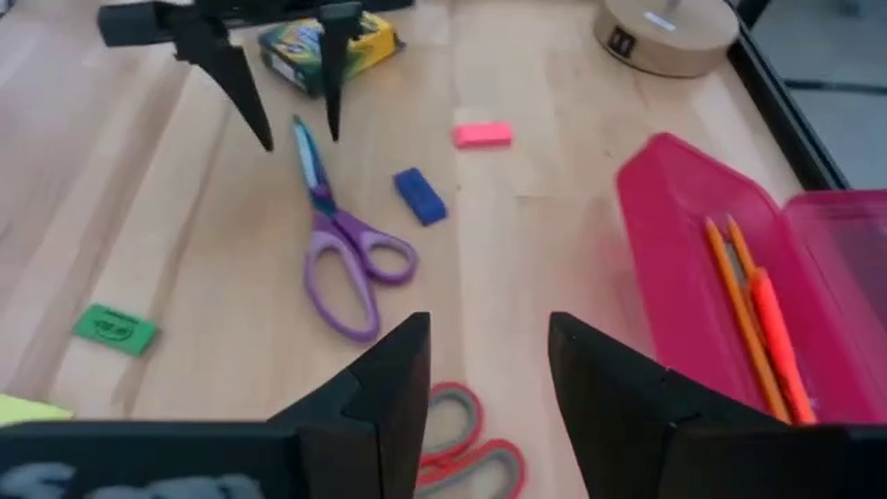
Q1. If you average the pixel positions of the purple-handled scissors at (343, 236) and the pink eraser, is the result to the left or right of the pink eraser?
A1. left

Q2. A gripper sweeps horizontally across the image from the left edge to the right edge. Which does it pass first, the pink eraser or the purple-handled scissors at (343, 236)?
A2. the purple-handled scissors

